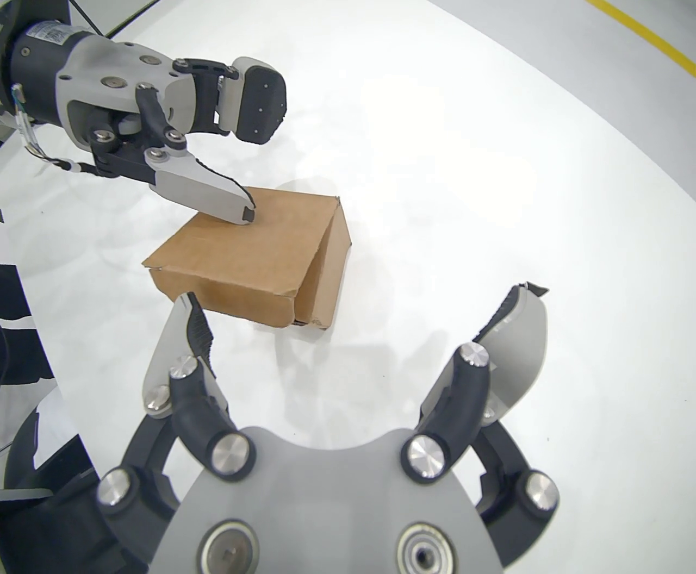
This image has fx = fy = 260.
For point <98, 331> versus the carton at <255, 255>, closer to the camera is the carton at <255, 255>.
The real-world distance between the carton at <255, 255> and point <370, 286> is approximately 12 cm.
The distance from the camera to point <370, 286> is 23 cm.
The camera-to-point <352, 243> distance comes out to 24 cm.
